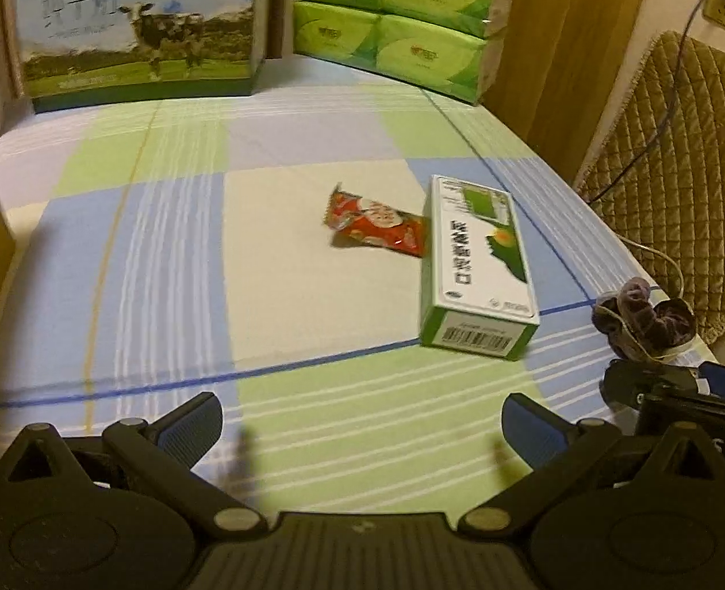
**Work out how much farther the milk gift box at <139, 25> lies from the camera than the red snack packet at <376, 226> does. Measure in cm. Round it.**
Looks like 7 centimeters.

**What depth would a depth sensor at the camera report for the spot at <580, 406>? Measure in cm. Round it.**
20 centimeters, roughly.

**What distance separates the spot at <140, 186> from the camera? Measure in cm. Round it.**
Estimated at 28 centimeters.

**What's the camera depth reading for the spot at <156, 56>? Measure in cm. Round it.**
Maybe 35 centimeters.

**Taking depth into account, what's the distance between the red snack packet at <376, 226> and the milk gift box at <139, 25>? Measure in cm. Round it.**
33 centimeters

**What depth would a depth sensor at the camera report for the spot at <510, 376>? Measure in cm. Round it.**
Roughly 21 centimeters.

**nearer the camera? the spot at <237, 400> or the spot at <368, 122>**
The spot at <237, 400> is closer to the camera.

**Tell me if the spot at <121, 497> is beyond 4 centimeters from the camera. Yes or no?**
yes

